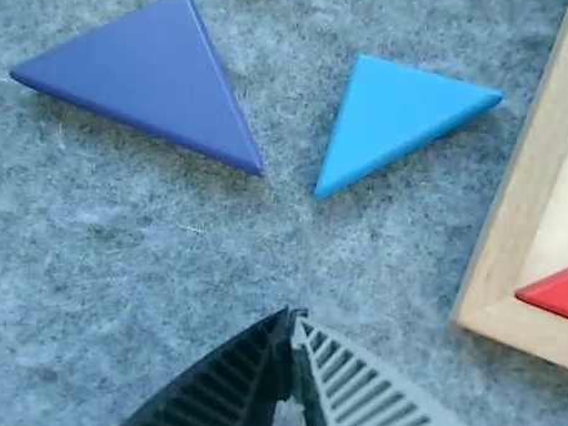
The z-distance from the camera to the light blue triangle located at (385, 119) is 4.9in.
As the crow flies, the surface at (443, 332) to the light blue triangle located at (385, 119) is 2.0in.
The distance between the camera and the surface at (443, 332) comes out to 5.0in.
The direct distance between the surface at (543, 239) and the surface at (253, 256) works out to 2.6in.
